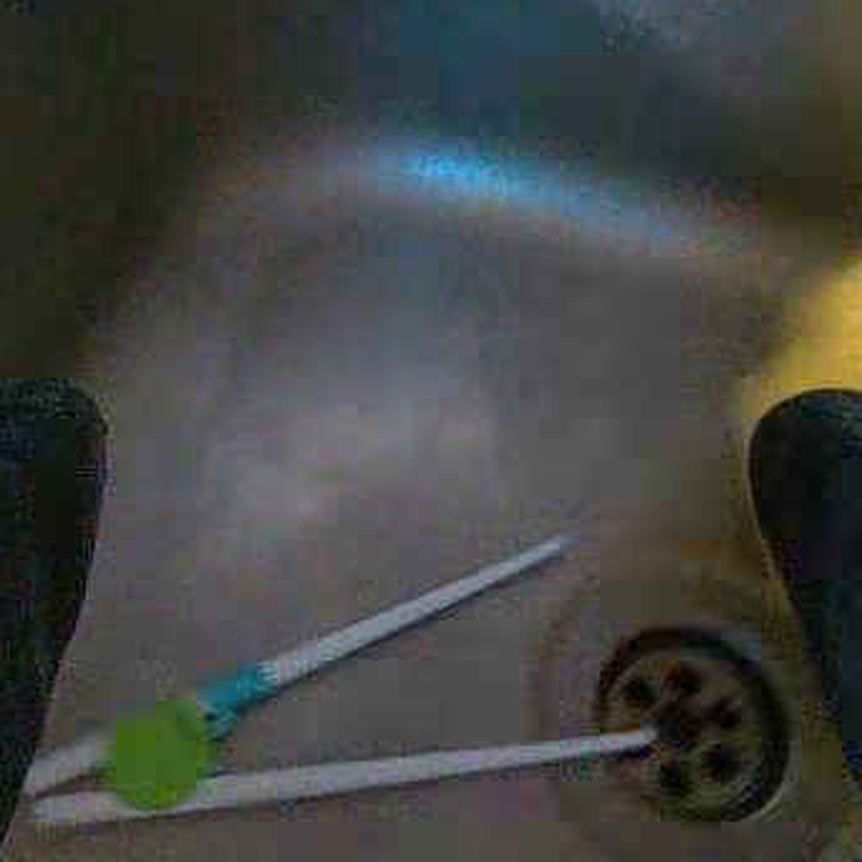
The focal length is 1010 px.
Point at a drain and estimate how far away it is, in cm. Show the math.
Location: (679, 681)
Opposite edges: (691, 628), (691, 817)
Size in the image = 817 - 628 = 189 px
True size ≈ 4.6 cm
Distance = focal length × true size / size in the image = 1010 × 4.6 / 189 = 24.6 cm
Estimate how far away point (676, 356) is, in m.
0.293
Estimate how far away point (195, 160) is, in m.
0.281
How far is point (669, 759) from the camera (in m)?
0.255
